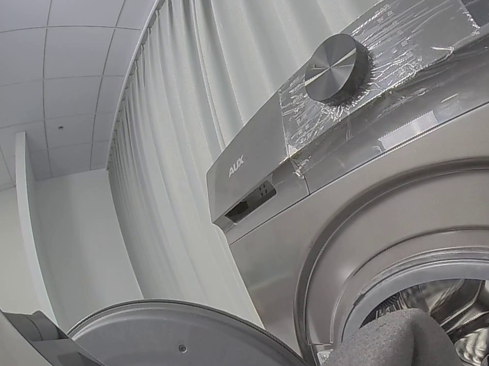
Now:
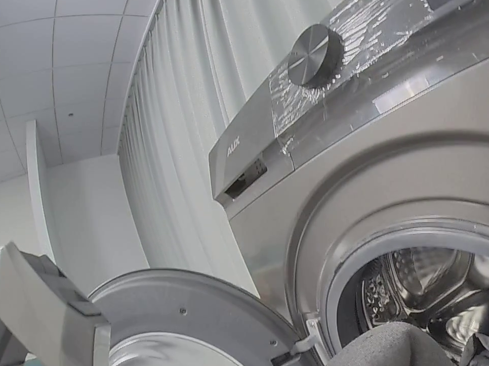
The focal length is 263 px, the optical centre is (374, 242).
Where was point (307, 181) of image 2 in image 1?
[324, 206]
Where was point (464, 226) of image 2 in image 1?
out of view
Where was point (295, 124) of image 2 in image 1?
[312, 144]
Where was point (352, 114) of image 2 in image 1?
[379, 135]
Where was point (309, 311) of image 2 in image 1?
[320, 342]
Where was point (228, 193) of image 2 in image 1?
[229, 217]
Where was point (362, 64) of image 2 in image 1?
[395, 80]
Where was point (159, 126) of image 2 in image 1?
[149, 142]
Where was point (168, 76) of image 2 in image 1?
[160, 92]
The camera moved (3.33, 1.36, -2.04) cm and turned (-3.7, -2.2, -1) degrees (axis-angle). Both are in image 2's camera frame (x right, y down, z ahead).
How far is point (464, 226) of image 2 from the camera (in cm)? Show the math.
Match in image 1: out of view, so can't triangulate
Depth: about 20.1 cm
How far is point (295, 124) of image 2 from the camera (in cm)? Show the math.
Match in image 1: (312, 144)
Lens distortion: too large to triangulate
Depth: about 24.5 cm
